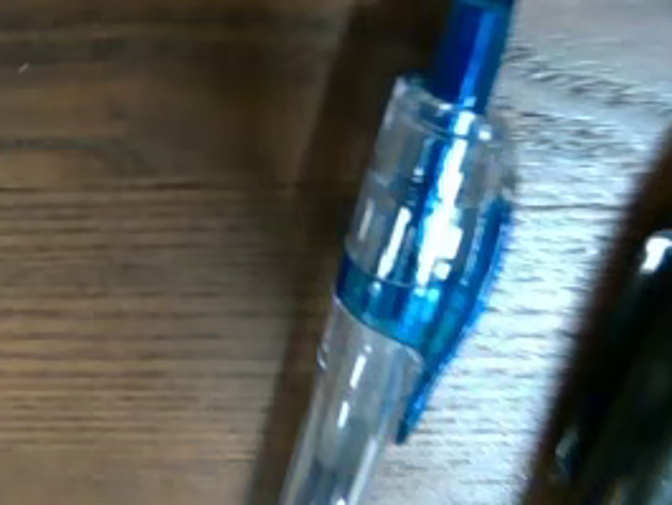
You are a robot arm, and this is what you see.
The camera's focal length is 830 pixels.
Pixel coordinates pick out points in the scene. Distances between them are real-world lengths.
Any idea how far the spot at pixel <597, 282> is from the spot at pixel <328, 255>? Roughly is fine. 30 millimeters.
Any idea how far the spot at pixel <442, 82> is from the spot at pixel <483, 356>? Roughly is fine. 39 millimeters.
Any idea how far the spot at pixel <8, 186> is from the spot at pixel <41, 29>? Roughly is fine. 18 millimeters.
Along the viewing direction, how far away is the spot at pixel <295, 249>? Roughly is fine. 92 millimeters.
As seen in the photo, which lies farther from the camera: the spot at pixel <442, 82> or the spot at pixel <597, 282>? The spot at pixel <597, 282>.
